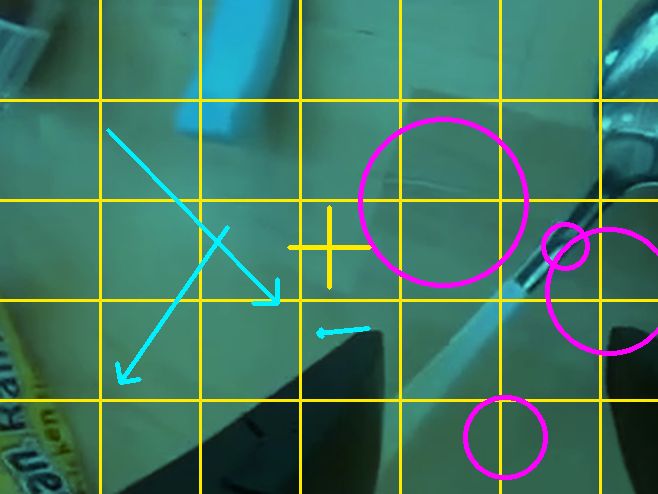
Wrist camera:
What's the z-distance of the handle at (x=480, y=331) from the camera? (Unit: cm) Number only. 11.5
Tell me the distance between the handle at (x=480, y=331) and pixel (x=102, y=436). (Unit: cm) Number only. 10.1
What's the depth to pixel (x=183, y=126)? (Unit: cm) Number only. 13.6
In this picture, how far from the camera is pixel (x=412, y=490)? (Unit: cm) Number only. 12.6
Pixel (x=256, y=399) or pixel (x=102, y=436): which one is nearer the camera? pixel (x=256, y=399)
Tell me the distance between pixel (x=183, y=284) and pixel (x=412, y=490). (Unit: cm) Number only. 6.9
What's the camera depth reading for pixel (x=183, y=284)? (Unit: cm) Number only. 15.7
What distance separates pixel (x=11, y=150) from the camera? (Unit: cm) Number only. 19.0
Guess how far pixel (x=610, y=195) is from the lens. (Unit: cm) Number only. 9.6
